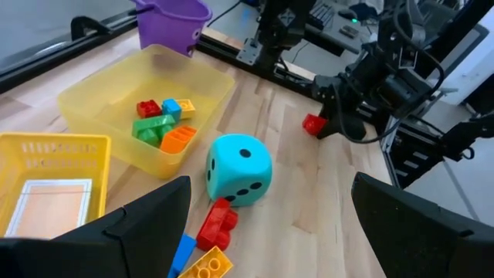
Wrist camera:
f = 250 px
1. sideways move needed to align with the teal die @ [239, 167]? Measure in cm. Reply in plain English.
Lining my fingers up with the teal die @ [239, 167] takes a sideways move of 2.4 cm to the left.
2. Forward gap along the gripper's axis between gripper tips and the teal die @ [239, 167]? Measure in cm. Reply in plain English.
In the pointing direction, the distance still to close between the jaws and the teal die @ [239, 167] is 20.2 cm.
